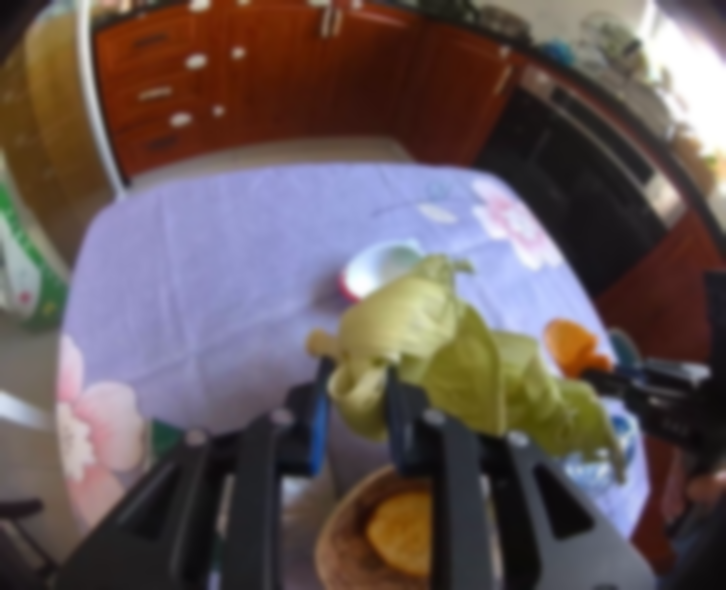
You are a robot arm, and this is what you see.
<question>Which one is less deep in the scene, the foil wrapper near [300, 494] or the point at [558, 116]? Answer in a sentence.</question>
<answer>From the camera's viewpoint, the closer of the foil wrapper near [300, 494] and the point at [558, 116] is the foil wrapper near [300, 494].</answer>
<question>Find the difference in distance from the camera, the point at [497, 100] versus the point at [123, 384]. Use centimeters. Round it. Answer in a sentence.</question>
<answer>Along the optical axis, the point at [497, 100] lies beyond the point at [123, 384] by 50 cm.</answer>
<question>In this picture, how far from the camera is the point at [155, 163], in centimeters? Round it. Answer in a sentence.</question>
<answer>The image puts the point at [155, 163] at a depth of 80 cm.</answer>
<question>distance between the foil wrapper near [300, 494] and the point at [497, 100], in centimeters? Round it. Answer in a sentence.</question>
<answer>A straight line from the foil wrapper near [300, 494] to the point at [497, 100] would be 101 cm long.</answer>
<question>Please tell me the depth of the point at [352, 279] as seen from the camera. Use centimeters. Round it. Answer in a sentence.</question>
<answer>As far as I can tell, the point at [352, 279] is 20 cm from the camera.</answer>
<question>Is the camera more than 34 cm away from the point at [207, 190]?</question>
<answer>No.</answer>
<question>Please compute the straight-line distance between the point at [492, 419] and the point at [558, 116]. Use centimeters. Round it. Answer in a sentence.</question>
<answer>The direct distance between the point at [492, 419] and the point at [558, 116] works out to 82 cm.</answer>
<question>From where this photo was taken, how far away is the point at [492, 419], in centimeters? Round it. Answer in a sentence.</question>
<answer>The distance between the camera and the point at [492, 419] comes out to 11 cm.</answer>
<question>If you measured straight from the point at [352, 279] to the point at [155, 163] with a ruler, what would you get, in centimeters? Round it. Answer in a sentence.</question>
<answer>The estimated distance from the point at [155, 163] to the point at [352, 279] is 111 cm.</answer>
